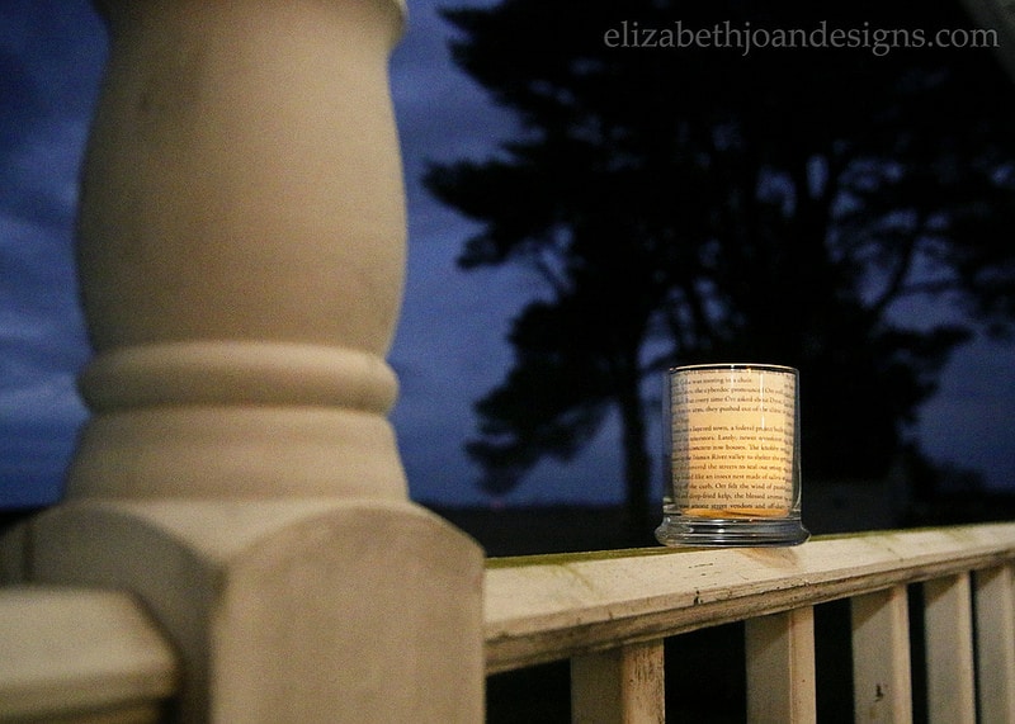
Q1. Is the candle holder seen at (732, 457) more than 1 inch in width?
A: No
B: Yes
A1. B: Yes

